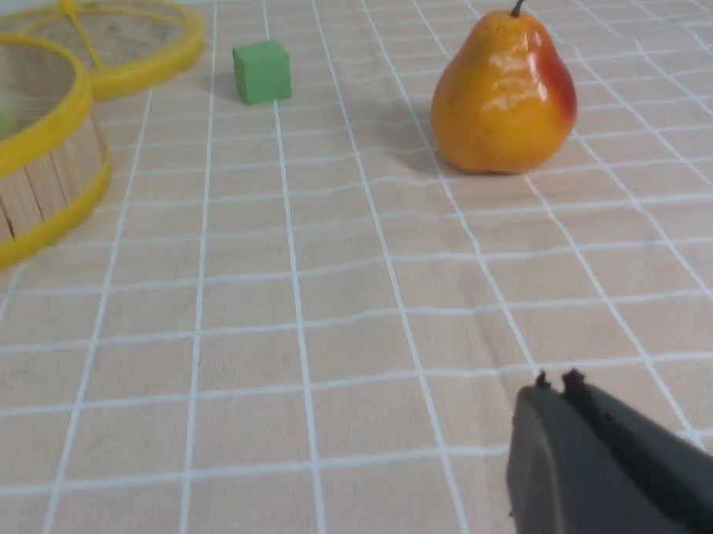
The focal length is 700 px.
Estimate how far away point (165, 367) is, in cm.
31.8
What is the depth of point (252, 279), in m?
0.37
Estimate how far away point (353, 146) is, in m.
0.47
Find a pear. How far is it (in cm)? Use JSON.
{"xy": [502, 98], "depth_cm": 39.4}
